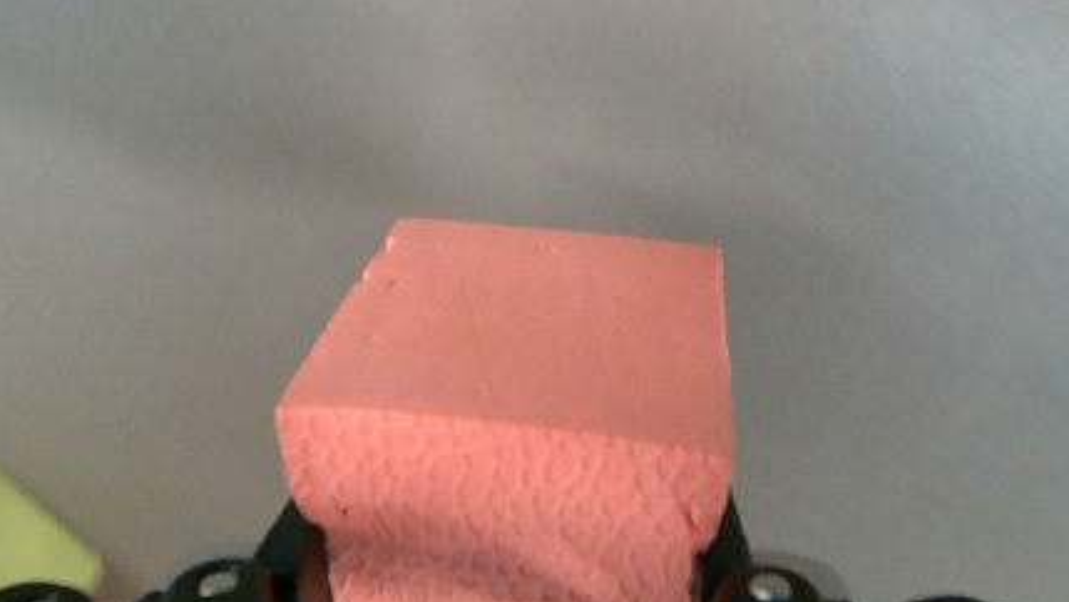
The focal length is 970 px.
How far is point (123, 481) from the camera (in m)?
0.35
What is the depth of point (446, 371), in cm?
13.5
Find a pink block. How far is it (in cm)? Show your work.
Location: (508, 411)
Edges: (286, 474), (722, 510)
Size in the image = sqrt((722 - 286)^2 + (510 - 474)^2) = 437 px
Actual size: about 6.0 cm
Depth = focal length * actual size / size in the image = 970 * 6.0 / 437 = 13.3 cm
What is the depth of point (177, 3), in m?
0.30
